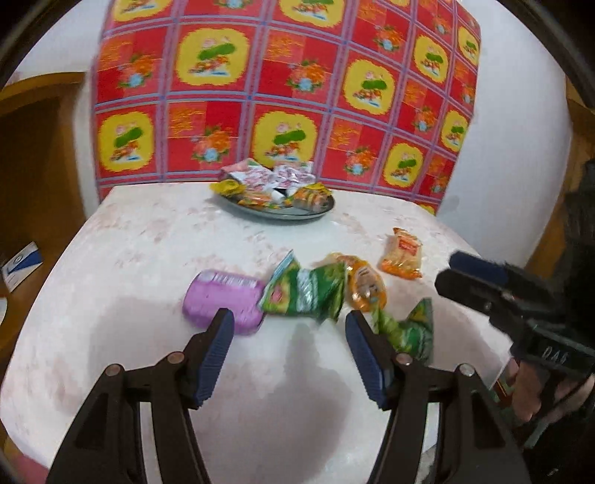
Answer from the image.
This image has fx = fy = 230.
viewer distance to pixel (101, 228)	8.2 in
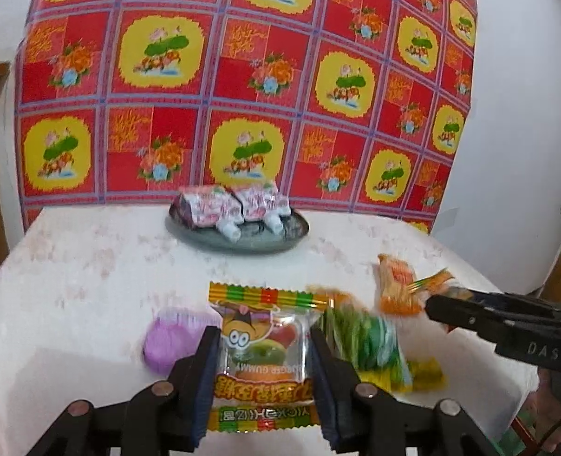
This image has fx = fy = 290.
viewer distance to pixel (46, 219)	11.1 in
